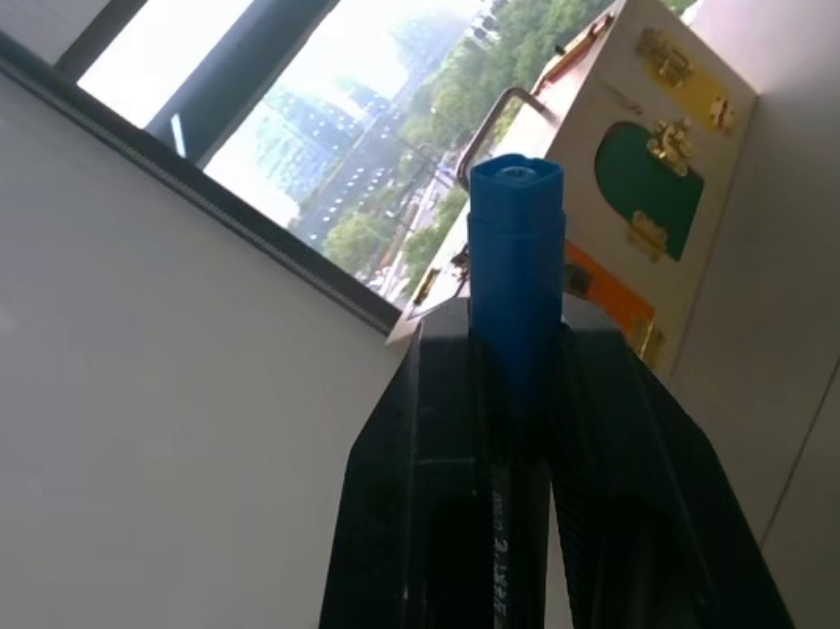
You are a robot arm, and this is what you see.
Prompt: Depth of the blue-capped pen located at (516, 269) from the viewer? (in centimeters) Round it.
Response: approximately 8 cm

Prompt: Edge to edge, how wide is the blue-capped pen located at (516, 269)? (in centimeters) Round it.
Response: approximately 1 cm

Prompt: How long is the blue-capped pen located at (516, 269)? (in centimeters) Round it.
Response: approximately 3 cm

